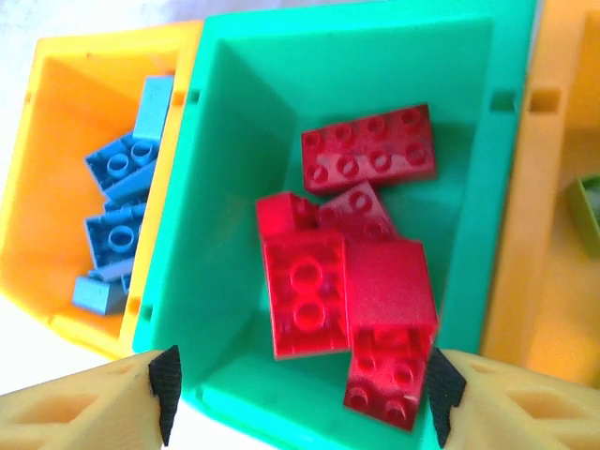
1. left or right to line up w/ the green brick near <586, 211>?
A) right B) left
A)
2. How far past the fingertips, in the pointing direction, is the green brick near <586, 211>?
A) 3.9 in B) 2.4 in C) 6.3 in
B)
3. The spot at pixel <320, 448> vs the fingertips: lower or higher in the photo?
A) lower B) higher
A)
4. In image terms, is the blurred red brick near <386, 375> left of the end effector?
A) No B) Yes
A)
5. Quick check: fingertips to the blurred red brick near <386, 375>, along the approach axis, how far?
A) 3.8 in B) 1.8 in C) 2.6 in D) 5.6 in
B)
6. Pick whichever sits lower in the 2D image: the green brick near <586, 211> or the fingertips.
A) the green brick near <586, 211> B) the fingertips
B)
